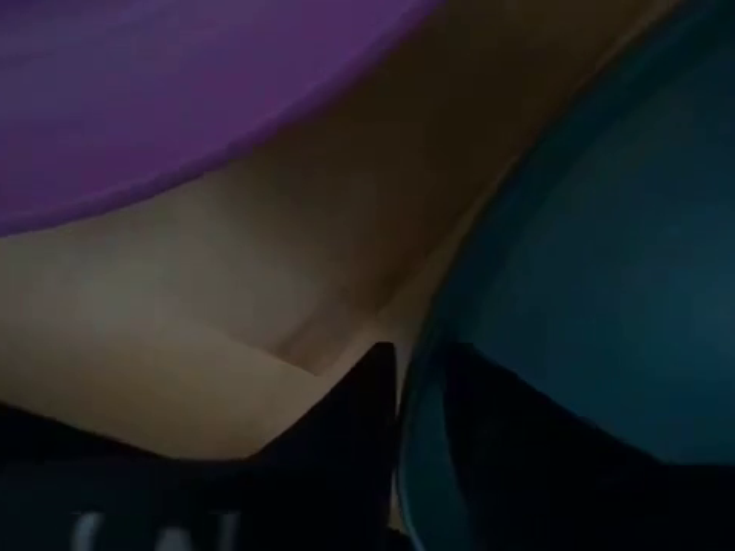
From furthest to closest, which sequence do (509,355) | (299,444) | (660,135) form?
(509,355), (660,135), (299,444)

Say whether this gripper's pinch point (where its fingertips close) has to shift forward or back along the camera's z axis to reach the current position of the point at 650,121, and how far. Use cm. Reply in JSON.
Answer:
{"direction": "back", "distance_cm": 2.1}

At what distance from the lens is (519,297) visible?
10.4 centimetres

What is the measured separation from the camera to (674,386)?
0.12 m

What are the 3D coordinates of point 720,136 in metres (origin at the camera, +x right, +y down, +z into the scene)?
(0.066, -0.026, 0.091)

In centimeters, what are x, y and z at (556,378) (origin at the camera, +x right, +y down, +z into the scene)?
(4.5, 2.5, 11.7)

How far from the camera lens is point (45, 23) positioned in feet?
0.23

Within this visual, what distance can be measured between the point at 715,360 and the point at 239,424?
12.0 centimetres

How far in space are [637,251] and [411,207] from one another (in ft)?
0.16

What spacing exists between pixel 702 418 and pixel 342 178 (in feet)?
0.39

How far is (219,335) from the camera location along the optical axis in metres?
0.11

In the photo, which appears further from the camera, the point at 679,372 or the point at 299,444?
the point at 679,372

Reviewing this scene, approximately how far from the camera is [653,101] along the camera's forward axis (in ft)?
0.28

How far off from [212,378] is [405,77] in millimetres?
75

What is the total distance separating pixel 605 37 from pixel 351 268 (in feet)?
0.21

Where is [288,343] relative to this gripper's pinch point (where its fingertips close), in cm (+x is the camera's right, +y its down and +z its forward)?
(-3.0, -0.5, 0.2)

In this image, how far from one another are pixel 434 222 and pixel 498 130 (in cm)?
2.2

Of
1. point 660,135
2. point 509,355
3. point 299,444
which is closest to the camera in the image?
point 299,444

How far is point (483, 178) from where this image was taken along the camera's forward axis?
100 mm

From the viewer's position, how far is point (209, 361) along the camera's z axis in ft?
0.36

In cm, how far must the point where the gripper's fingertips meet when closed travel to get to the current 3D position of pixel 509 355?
1.9

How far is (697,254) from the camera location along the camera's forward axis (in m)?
0.10

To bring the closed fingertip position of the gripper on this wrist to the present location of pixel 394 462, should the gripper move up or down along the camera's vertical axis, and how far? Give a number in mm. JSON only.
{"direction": "down", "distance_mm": 19}

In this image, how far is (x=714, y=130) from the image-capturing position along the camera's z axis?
9.0 centimetres

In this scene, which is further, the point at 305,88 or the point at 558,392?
the point at 558,392

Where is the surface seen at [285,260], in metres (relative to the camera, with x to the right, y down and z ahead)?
(-0.016, -0.003, 0.100)

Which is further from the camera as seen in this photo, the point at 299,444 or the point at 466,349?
the point at 466,349
